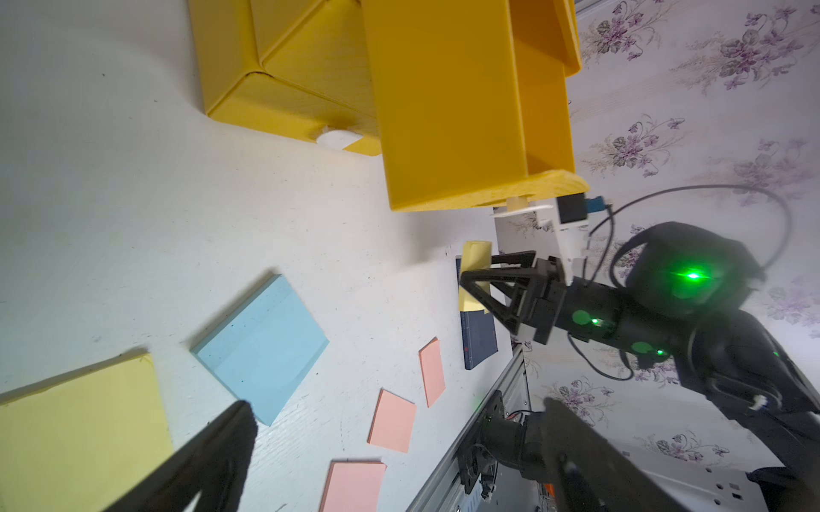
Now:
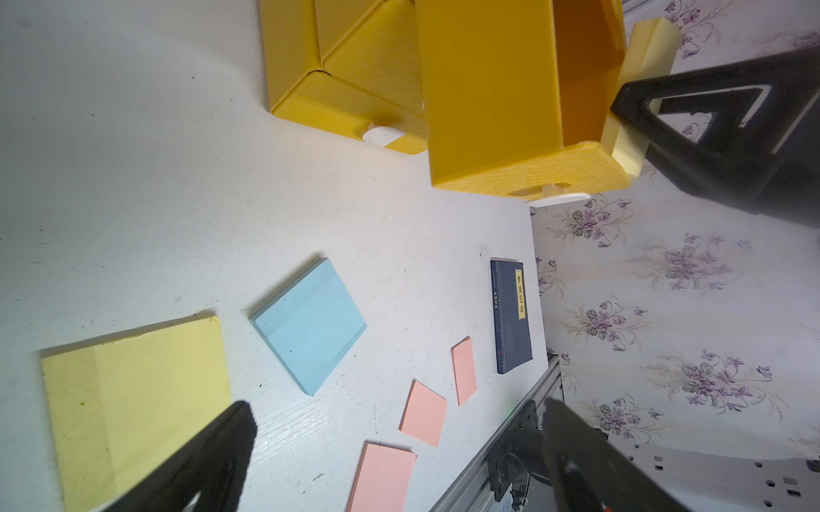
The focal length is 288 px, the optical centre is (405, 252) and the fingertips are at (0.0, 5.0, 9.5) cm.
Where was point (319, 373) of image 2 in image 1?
[277, 399]
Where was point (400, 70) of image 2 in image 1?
[351, 73]
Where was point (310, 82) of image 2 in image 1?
[249, 83]
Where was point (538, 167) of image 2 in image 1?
[502, 190]
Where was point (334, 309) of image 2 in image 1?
[291, 329]
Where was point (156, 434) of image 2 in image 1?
[78, 499]
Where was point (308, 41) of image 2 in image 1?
[244, 40]
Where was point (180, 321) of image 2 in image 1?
[102, 365]
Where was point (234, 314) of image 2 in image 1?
[171, 348]
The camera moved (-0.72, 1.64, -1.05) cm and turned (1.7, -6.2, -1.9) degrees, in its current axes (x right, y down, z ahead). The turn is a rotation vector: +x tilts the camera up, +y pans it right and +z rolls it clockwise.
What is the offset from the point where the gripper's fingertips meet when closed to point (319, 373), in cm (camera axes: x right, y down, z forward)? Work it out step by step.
In image 1: (277, 399)
Lens distortion: small
With the camera's turn undone = (277, 399) rotated by (-1.7, 6.2, 1.9) degrees = (306, 400)
Disparity in y = 400 - 373 = 27 px
Pixels from centre = 400 - 252 = 148 px
Depth = (focal length * move down - pixels from centre * move ahead) / disparity = (288 * 1.64 - 148 * (-1.05)) / 27 = (472.32 - (-155.4)) / 27 = 627.72 / 27 = 23.2 cm
Right of the camera ≈ -7.0 cm
Down from the camera ≈ 9.2 cm
From the fingertips = (right, down, depth) - fingertips = (-7.0, 9.2, 23.2) - (0.0, 5.0, 9.5) = (-7.0, 4.2, 13.7) cm
Between the fingers? no
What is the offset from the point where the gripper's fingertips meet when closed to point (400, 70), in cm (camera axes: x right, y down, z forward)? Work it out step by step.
In image 1: (351, 73)
Lens distortion: small, but non-square pixels can throw off triangulation
Estimated depth ≈ 19.6 cm
Right of the camera ≈ -0.3 cm
Down from the camera ≈ -11.7 cm
From the fingertips = (right, down, depth) - fingertips = (-0.3, -11.7, 19.6) - (0.0, 5.0, 9.5) = (-0.3, -16.7, 10.1) cm
Between the fingers? no
